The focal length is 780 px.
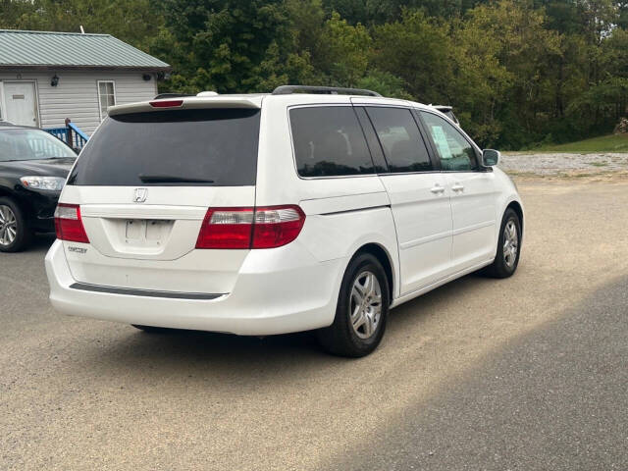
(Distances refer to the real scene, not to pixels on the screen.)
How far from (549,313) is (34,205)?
6870mm

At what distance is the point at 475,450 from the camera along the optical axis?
3.86 metres

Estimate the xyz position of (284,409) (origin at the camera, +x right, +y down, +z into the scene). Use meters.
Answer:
(-0.17, 1.01, 4.50)

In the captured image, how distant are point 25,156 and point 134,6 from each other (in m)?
49.7

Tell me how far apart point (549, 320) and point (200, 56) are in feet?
115

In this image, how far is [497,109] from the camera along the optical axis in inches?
2618

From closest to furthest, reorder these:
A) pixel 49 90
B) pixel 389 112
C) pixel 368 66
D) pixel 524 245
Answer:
pixel 389 112
pixel 524 245
pixel 49 90
pixel 368 66

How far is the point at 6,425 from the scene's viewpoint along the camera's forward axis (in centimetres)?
433

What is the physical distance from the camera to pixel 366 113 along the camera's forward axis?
592cm

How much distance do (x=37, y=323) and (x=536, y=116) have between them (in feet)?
214

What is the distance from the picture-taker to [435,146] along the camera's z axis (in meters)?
6.61

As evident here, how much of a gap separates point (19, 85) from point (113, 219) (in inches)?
787

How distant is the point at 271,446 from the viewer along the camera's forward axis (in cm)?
397

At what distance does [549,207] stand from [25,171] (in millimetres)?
9167

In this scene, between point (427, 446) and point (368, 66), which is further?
point (368, 66)

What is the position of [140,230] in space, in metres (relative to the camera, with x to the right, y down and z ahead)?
(-1.10, -0.03, 4.91)

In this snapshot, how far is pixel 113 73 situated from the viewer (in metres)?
25.6

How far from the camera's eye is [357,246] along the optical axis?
5219 mm

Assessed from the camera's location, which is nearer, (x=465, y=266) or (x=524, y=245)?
(x=465, y=266)

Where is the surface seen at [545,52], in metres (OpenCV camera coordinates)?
(19.18, -15.19, 64.38)

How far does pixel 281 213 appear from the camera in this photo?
15.4 ft

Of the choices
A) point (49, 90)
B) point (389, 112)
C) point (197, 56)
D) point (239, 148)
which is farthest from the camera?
point (197, 56)

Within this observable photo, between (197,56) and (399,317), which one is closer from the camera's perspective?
(399,317)
